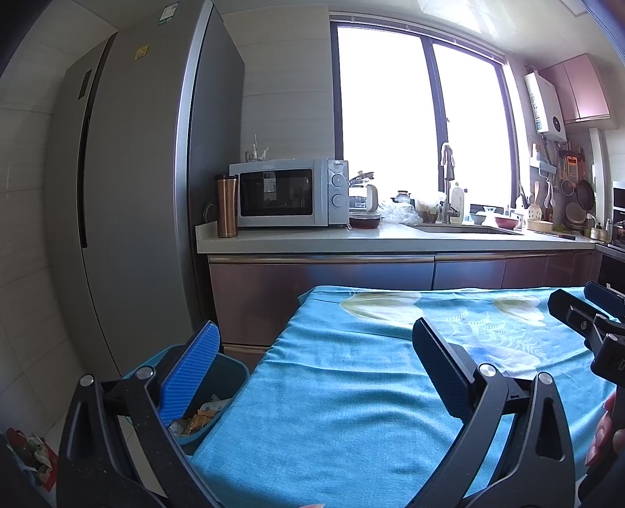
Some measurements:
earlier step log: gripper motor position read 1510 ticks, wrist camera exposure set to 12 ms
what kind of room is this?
it's a home kitchen with a big window over the counter.
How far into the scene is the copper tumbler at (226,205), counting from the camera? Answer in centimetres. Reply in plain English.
In camera coordinates, the copper tumbler at (226,205) has a depth of 70.6cm.
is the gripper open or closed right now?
the gripper is open, with its jaws spread wide apart.
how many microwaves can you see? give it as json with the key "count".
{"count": 1}
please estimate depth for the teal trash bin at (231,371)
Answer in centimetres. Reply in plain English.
The estimated depth of the teal trash bin at (231,371) from the camera is 34.8cm.
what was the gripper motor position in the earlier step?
1510 ticks
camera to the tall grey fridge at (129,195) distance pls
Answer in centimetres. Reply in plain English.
The camera is separated from the tall grey fridge at (129,195) by 55.5cm.
